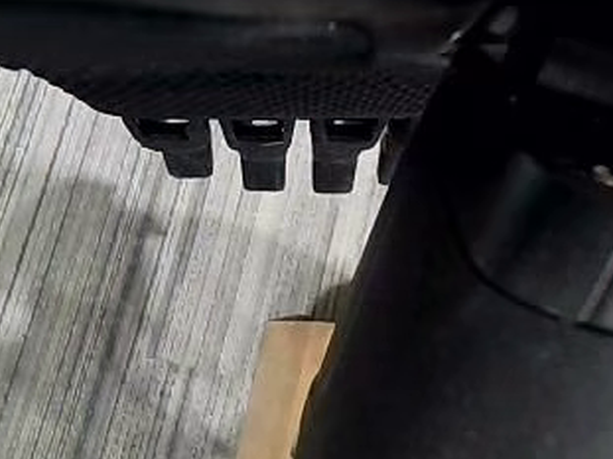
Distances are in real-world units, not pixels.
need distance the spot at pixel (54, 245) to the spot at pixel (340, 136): 42.7 cm
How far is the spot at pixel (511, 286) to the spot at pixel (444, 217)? 1.0 cm
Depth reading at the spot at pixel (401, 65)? 6.5 cm
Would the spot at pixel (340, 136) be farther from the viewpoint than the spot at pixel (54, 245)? Nope
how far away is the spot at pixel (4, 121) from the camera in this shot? 48.6 cm
